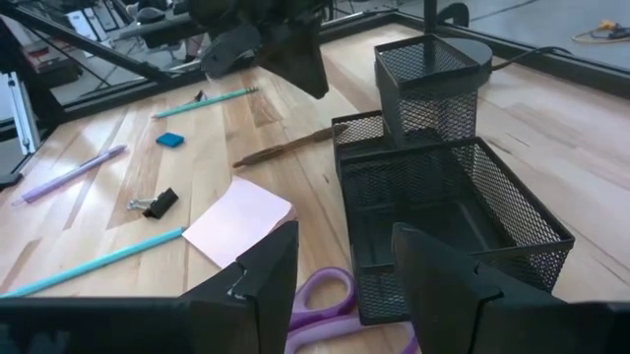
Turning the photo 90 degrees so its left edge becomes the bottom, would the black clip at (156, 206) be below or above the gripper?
Below
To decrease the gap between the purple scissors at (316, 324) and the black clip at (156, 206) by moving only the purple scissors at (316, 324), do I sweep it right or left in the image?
Left
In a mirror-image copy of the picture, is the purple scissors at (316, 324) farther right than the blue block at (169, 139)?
No
